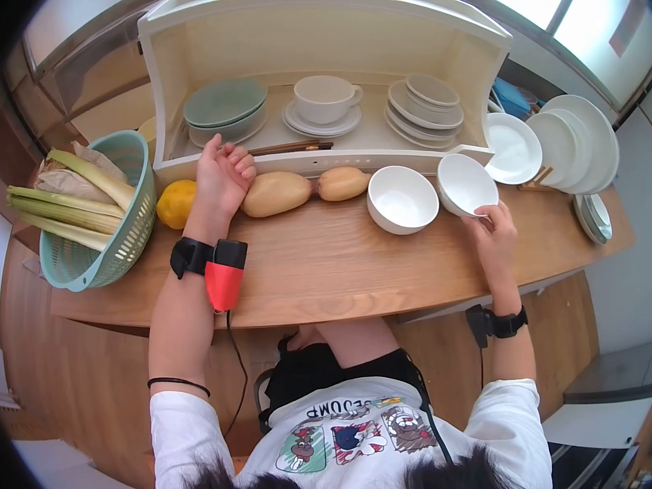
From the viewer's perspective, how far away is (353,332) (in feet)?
1.644

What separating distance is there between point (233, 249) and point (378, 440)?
25.4 centimetres

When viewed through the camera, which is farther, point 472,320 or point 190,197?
point 472,320

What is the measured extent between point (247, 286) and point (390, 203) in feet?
0.774

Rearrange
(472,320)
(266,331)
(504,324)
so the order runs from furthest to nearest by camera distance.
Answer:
(266,331) > (472,320) > (504,324)

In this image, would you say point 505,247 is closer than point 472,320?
Yes

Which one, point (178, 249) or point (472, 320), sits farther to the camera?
point (472, 320)

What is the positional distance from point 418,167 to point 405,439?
14.97 inches

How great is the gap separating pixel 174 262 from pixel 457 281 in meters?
0.379

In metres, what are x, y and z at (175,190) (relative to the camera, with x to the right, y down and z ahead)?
(-0.207, -0.074, 0.295)

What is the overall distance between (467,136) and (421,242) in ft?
0.859

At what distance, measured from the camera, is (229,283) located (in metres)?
0.258

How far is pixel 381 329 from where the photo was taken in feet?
1.665

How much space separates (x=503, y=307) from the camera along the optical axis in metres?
0.280

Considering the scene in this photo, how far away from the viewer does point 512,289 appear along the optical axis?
0.904 ft

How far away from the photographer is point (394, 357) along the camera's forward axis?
68.9 cm

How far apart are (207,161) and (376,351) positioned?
45.7cm

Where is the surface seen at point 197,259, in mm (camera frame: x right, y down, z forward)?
(-147, 17, 260)

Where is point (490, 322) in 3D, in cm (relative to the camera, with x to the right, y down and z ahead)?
(24.8, 11.9, 30.8)

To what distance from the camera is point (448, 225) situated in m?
0.367

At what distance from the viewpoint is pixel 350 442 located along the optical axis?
219 mm

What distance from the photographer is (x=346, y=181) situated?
13.70 inches

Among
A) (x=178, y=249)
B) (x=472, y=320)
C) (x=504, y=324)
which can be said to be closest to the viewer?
(x=178, y=249)
